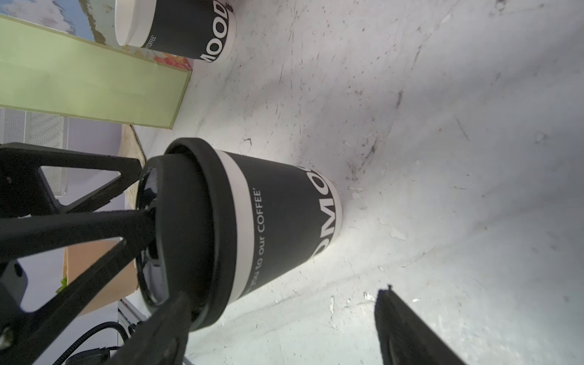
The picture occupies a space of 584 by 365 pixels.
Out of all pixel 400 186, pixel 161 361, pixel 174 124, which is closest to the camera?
pixel 161 361

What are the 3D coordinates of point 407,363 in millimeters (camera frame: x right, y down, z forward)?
(34, 49, 79)

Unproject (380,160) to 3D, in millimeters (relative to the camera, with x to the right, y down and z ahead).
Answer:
(59, -15, 171)

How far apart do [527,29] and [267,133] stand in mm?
189

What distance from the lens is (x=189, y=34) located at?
0.246 m

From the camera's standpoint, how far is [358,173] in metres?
0.182

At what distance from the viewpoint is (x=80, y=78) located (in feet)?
0.962

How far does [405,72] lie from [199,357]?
0.397m

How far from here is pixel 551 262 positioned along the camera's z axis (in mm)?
120

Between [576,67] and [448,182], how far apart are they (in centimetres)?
6.8

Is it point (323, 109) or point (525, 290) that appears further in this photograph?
point (323, 109)

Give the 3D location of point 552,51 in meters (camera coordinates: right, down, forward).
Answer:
(0.118, -0.056, 0.115)

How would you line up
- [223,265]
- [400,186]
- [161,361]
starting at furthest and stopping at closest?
[400,186] > [223,265] > [161,361]

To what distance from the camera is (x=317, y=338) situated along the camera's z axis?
21.1 cm

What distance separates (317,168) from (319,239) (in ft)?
0.194

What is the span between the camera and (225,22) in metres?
0.268

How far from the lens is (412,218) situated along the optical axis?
15.8 centimetres

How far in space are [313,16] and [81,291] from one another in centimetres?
23.3

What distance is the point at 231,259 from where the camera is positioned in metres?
0.110

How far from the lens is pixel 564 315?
118mm

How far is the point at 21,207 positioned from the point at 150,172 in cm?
11.8

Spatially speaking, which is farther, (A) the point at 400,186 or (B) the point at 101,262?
(A) the point at 400,186

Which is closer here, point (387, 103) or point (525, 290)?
point (525, 290)
